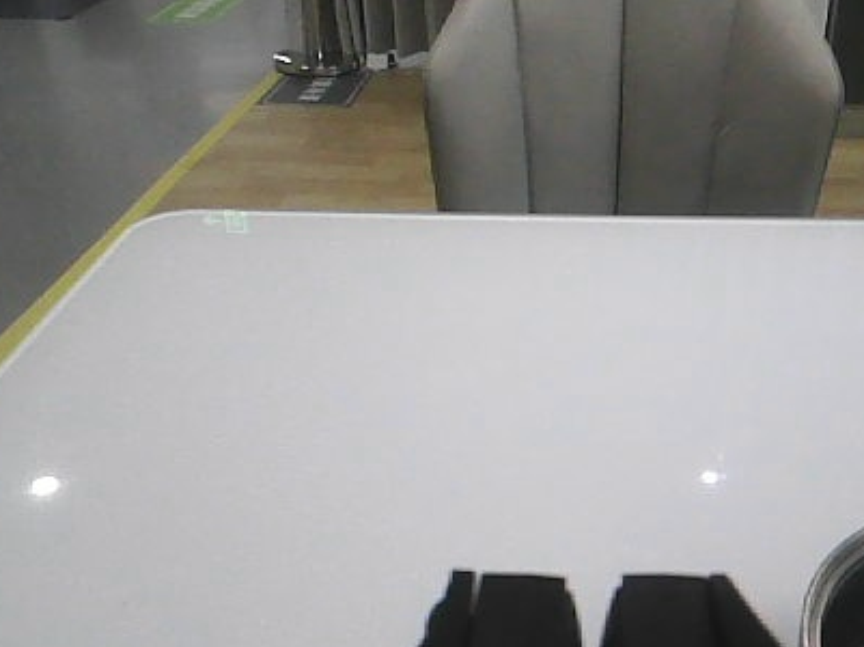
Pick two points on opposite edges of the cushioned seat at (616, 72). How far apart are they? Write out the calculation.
True size ≈ 45.6 cm
Edges: (427, 72), (837, 72)
Size in pixels = 837 - 427 = 410 px
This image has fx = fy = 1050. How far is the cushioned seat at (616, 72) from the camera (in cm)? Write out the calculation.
Distance = focal length · true size / size in pixels = 1050 · 45.6 / 410 = 116.8 cm
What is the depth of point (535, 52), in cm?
124.3
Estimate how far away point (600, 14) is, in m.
1.256
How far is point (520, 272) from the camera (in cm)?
79.9
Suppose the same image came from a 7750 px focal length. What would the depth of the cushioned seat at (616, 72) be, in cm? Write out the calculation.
Distance = focal length · true size / size in pixels = 7750 · 45.6 / 410 = 862.0 cm
